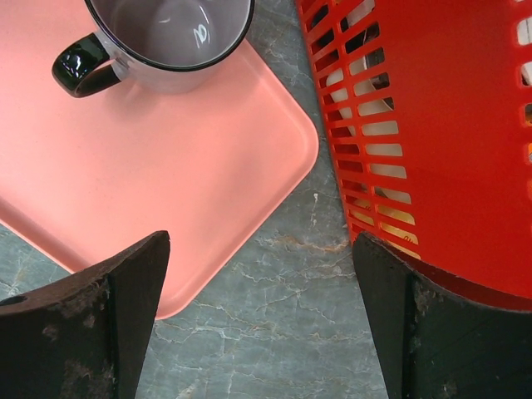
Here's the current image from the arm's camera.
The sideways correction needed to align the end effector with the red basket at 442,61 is 8.9 centimetres to the right.
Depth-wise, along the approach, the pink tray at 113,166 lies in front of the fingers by 9.6 centimetres.
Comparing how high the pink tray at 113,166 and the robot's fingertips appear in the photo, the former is higher.
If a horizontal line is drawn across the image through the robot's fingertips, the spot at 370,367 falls below it.
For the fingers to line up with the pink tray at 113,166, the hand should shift 11.1 centimetres to the left.
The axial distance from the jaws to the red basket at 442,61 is 6.8 centimetres.
